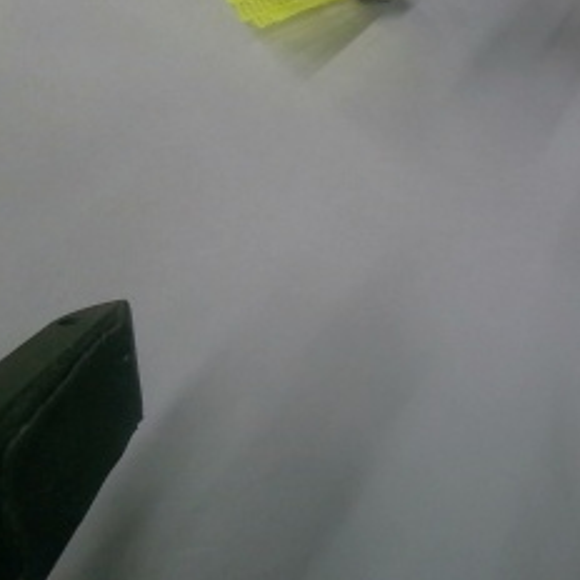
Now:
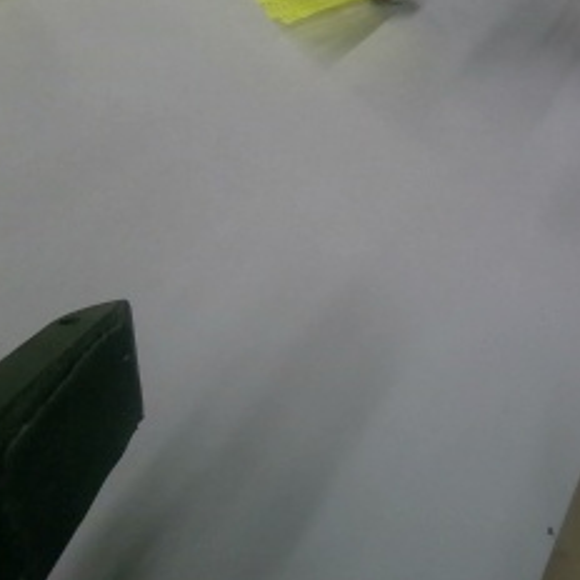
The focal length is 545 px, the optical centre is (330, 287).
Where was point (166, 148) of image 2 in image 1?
[115, 180]
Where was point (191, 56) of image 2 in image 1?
[149, 67]
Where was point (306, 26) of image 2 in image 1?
[284, 29]
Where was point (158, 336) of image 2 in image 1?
hidden
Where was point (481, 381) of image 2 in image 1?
[487, 456]
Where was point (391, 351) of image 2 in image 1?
[381, 425]
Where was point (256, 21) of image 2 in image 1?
[226, 24]
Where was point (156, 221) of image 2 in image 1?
[99, 271]
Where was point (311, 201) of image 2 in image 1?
[287, 239]
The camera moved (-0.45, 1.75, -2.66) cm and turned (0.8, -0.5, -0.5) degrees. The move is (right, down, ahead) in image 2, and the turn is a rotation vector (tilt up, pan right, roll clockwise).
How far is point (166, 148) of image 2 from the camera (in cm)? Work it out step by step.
In image 1: (115, 180)
Lens distortion: small
Corrected for the turn = (115, 180) rotated by (-0.8, 0.5, 0.5) degrees = (122, 186)
Parallax in x = 122 - 166 = -44 px
Pixels from centre = 122 - 330 = -208 px
Depth = (focal length * move right - pixels from centre * move ahead) / parallax = (545 * (-0.45) - (-208) * (-2.66)) / (-44) = (-245.25 - 553.28) / (-44) = -798.53 / (-44) = 18.1 cm
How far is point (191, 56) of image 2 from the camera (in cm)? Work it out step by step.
In image 1: (149, 67)
Lens distortion: small
Corrected for the turn = (149, 67) rotated by (-0.8, 0.5, 0.5) degrees = (157, 75)
Parallax in x = 157 - 191 = -34 px
Pixels from centre = 157 - 330 = -173 px
Depth = (focal length * move right - pixels from centre * move ahead) / parallax = (545 * (-0.45) - (-173) * (-2.66)) / (-34) = (-245.25 - 460.18) / (-34) = -705.43 / (-34) = 20.7 cm
